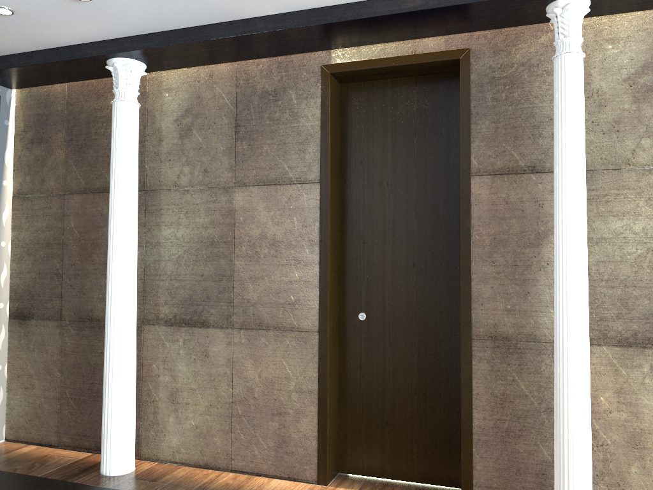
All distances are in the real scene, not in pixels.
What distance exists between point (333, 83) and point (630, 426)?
2.79 metres

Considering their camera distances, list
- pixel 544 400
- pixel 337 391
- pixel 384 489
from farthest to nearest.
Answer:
pixel 337 391, pixel 384 489, pixel 544 400

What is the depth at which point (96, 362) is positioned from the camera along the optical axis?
435 cm

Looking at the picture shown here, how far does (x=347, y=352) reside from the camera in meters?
3.95

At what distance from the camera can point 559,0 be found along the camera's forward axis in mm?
3068

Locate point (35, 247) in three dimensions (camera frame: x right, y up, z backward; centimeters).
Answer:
(-237, -2, -459)

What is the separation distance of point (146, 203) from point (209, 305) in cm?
93

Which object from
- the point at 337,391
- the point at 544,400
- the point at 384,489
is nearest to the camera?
the point at 544,400

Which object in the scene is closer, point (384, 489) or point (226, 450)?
point (384, 489)

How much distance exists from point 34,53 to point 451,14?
297cm

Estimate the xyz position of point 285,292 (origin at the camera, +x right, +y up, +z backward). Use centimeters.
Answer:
(-28, -32, -387)

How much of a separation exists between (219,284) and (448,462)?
1.96 m

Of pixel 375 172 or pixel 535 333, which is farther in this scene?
pixel 375 172

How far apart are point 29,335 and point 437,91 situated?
369 cm

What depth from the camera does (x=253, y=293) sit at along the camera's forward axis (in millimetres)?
3945

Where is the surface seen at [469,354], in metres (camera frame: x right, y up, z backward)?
(0.87, -0.67, -3.45)

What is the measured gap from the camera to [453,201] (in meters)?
3.76

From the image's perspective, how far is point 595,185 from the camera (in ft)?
10.7

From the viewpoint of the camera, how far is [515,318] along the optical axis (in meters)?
3.38

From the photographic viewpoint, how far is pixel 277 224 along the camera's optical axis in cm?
391

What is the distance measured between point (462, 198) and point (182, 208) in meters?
2.02

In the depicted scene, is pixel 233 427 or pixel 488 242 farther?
pixel 233 427

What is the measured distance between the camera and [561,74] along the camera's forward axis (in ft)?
10.1
